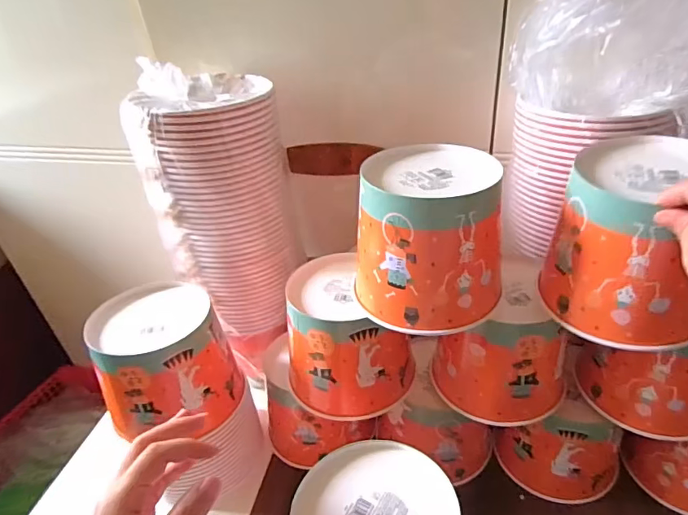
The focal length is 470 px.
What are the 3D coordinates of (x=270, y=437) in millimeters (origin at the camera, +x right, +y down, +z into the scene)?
(-103, 257, 663)

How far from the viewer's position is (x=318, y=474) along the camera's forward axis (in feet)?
1.28

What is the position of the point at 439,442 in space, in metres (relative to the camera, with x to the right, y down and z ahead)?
(0.119, 0.231, 0.565)

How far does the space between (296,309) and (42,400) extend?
0.92 metres

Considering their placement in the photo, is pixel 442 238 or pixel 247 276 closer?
pixel 442 238

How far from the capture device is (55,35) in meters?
1.59

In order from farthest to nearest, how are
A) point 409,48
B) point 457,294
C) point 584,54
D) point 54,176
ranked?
1. point 54,176
2. point 409,48
3. point 584,54
4. point 457,294

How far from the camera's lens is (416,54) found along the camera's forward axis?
36.36 inches

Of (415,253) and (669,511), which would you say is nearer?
(415,253)

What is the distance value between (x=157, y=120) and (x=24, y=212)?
748 mm

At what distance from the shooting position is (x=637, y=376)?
18.34 inches

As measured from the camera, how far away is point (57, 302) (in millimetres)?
1175

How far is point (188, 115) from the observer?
530 millimetres

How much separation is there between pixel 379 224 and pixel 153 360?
279 millimetres

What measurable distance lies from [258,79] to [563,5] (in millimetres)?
377

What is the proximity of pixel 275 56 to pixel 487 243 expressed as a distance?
59.5cm

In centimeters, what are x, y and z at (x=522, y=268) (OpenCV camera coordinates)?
(22.3, 1.5, 57.1)

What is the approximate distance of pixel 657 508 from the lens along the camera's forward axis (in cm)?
54.9

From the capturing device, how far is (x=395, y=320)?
1.492 feet

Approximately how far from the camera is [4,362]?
112.3 cm

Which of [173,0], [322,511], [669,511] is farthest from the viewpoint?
[173,0]

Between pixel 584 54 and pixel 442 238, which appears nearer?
pixel 442 238

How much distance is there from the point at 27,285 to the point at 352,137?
81.5cm
